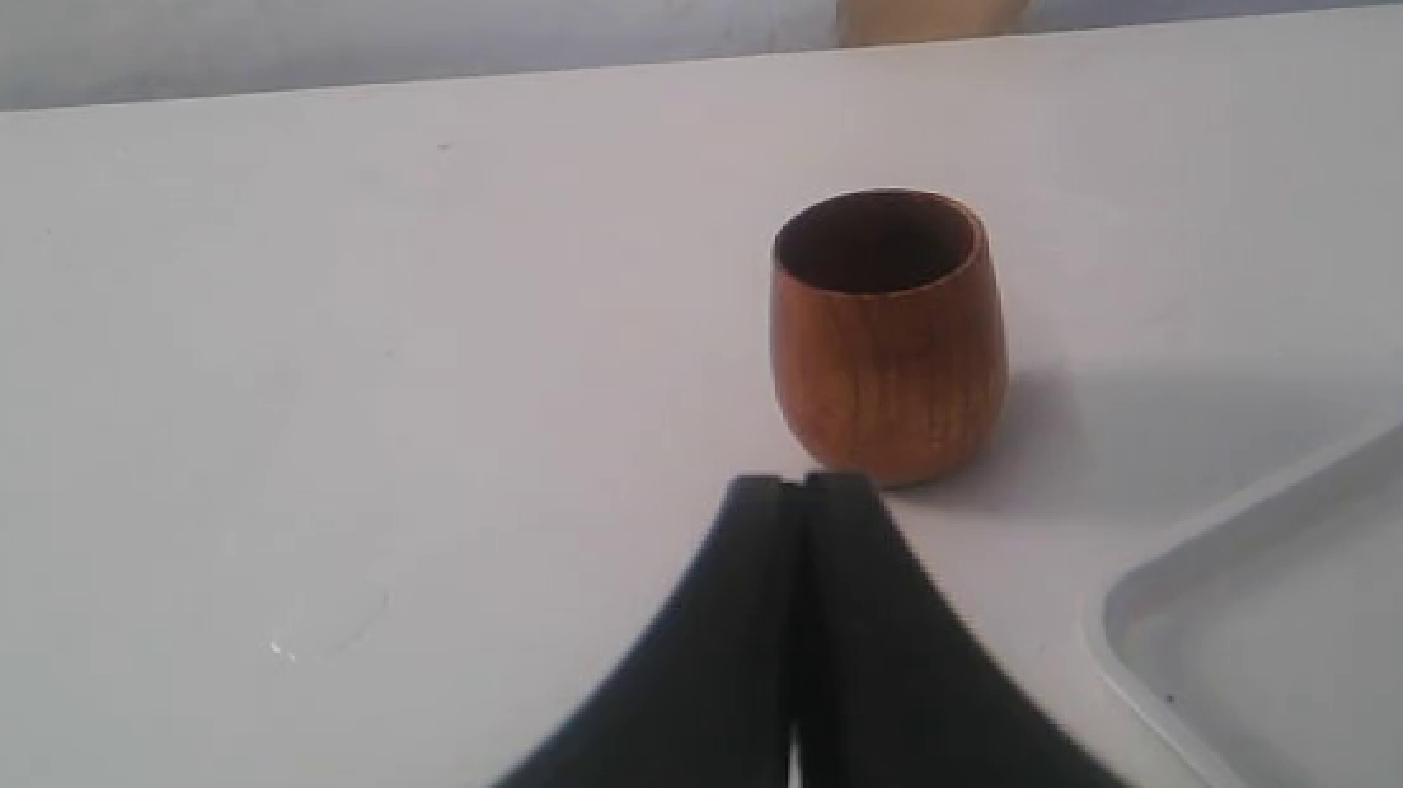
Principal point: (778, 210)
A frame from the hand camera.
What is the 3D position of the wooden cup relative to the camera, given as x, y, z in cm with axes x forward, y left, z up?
(35.8, -3.1, -3.0)
